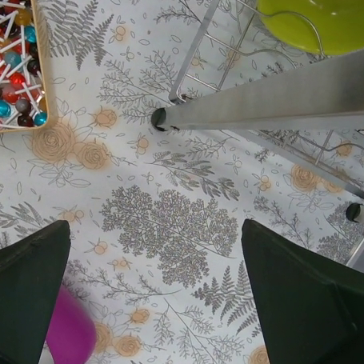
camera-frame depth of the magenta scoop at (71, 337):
0.279 meters
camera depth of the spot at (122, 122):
0.312 meters
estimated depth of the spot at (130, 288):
0.341 meters
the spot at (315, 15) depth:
0.286 meters
